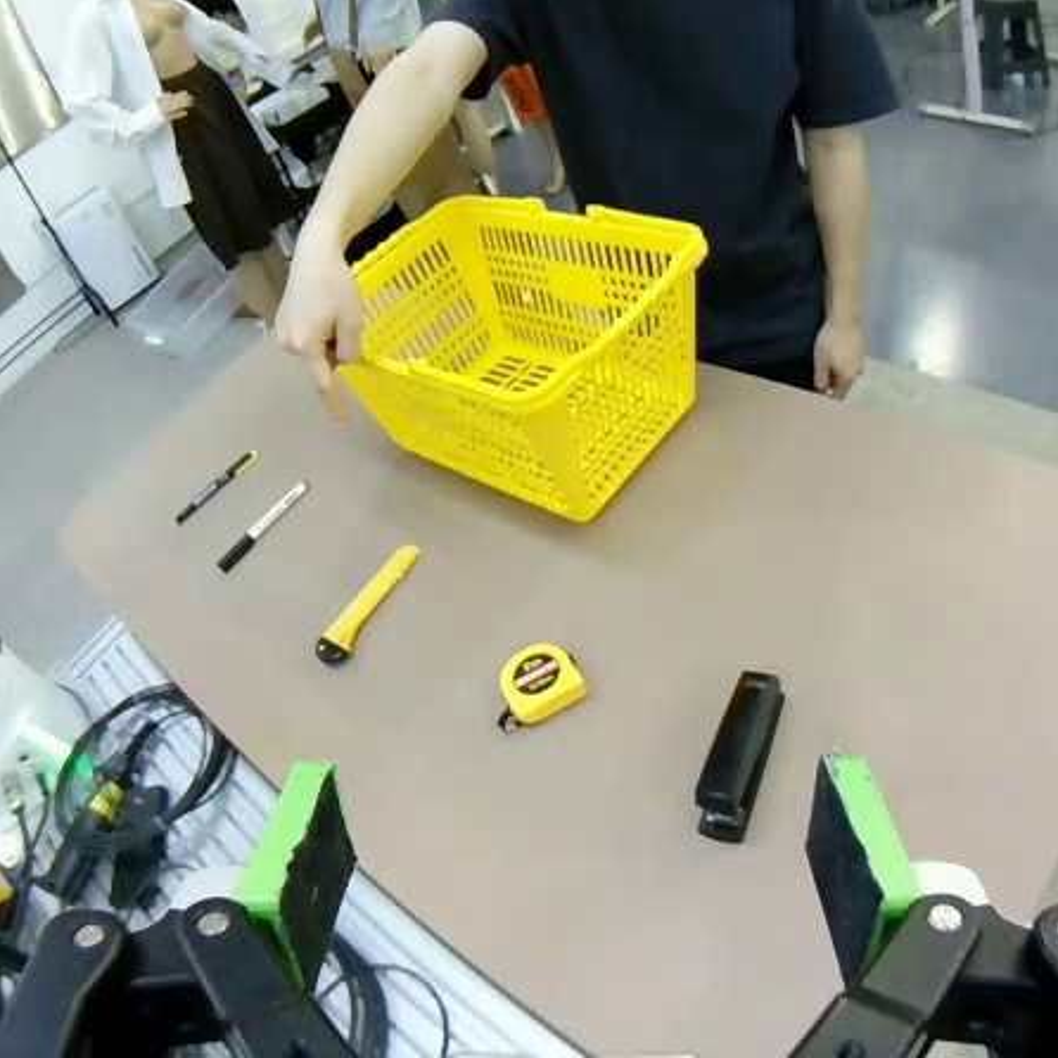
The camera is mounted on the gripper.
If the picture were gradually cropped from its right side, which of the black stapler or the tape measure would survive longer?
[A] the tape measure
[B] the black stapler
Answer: [A] the tape measure
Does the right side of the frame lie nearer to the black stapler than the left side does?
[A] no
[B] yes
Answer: [B] yes
